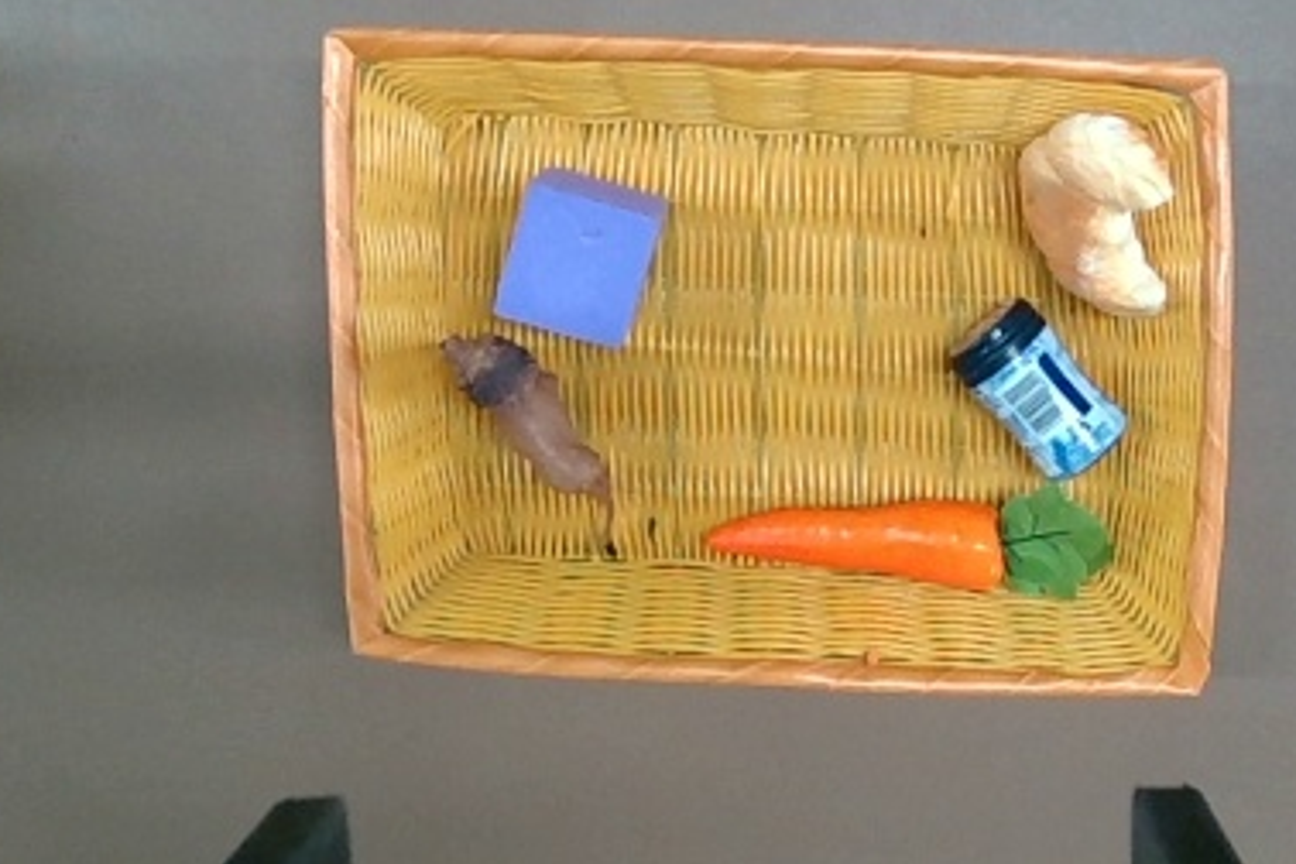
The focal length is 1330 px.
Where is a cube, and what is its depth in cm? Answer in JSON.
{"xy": [588, 234], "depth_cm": 58.0}
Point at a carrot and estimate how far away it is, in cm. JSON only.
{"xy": [944, 543], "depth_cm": 62.5}
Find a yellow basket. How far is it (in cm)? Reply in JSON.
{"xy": [845, 234], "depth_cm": 63.4}
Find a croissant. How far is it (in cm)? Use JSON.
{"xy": [1088, 169], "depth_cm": 56.7}
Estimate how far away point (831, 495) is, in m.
0.652
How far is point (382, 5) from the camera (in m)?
0.631
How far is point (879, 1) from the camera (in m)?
0.629
